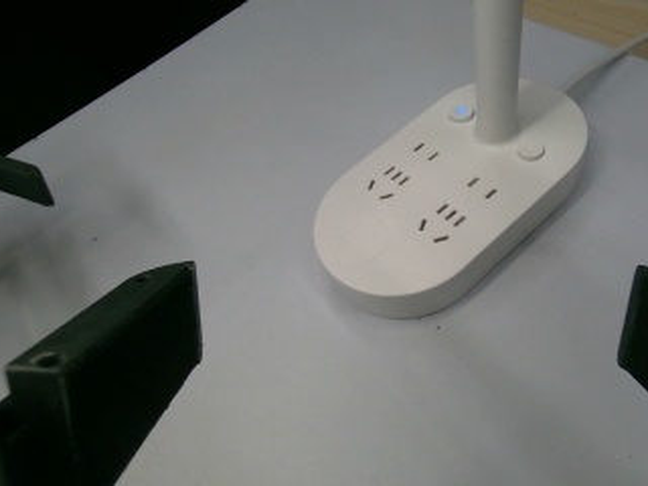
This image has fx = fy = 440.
Prompt: Camera-to-pixel (231, 179) range?
Response: 13.7 inches.

Prompt: From where this photo was taken, how far away is pixel (515, 422)?
Response: 7.7 inches.

Prompt: Is pixel (244, 217) in front of pixel (551, 397), as seen from the camera?
Response: No.

Prompt: I want to know how far pixel (373, 375) is from the camera.
Response: 9.0 inches.

Prompt: I want to know how far pixel (529, 175) is from the camera.
Response: 9.0 inches.

Prompt: Please tell me the depth of pixel (553, 146) as seen from the camera.
Response: 9.2 inches.

Prompt: Can you estimate how far pixel (553, 146) is from pixel (244, 217)?
Response: 8.2 inches.

